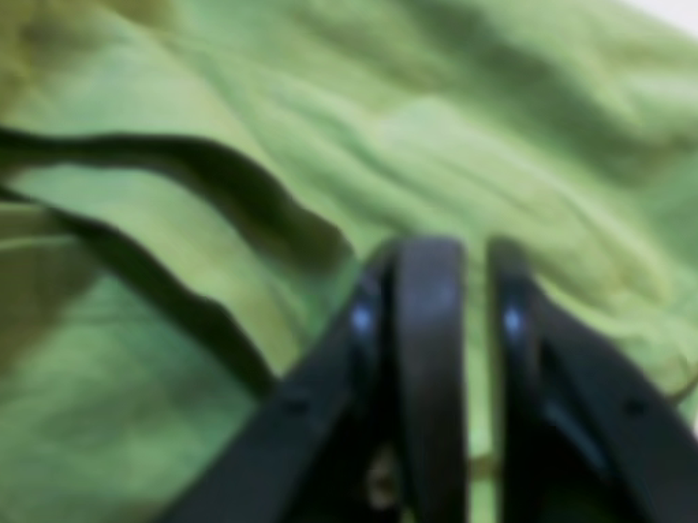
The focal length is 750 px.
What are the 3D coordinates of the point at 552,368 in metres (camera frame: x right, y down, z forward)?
(0.025, 0.013, 0.087)

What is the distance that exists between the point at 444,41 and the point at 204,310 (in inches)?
3.41

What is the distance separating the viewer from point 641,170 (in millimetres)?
177

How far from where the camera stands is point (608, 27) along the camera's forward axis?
7.13 inches

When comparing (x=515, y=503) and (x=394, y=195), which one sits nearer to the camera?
(x=515, y=503)

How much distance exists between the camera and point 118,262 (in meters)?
0.17

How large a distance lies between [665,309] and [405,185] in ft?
0.23

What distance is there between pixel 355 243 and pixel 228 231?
28 mm

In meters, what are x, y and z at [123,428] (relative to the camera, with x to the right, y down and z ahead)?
(-0.046, 0.035, 0.163)

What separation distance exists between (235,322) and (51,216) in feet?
0.14

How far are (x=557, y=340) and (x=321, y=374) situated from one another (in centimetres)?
2.9

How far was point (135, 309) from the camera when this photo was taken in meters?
0.17

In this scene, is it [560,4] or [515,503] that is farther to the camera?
[560,4]

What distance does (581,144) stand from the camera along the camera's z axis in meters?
0.18

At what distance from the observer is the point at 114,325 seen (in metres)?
0.17

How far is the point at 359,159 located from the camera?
187 mm

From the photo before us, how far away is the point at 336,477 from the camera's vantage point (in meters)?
0.08

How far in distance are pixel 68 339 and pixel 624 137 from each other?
0.13 meters

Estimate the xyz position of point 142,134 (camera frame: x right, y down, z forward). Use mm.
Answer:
(-42, -26, 170)

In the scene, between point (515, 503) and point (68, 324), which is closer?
point (515, 503)

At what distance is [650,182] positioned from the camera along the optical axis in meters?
0.18
